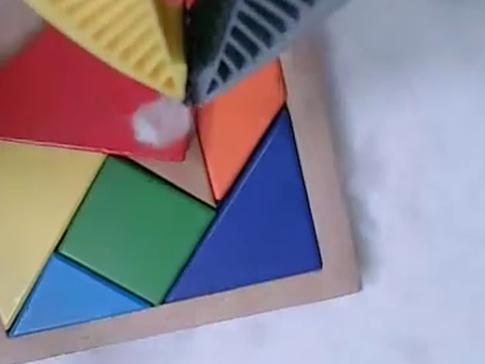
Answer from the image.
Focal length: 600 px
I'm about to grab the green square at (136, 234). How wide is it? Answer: 0.036 m.
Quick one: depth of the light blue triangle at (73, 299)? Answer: 0.189 m.
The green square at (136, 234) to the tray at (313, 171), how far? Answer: 0.055 m.
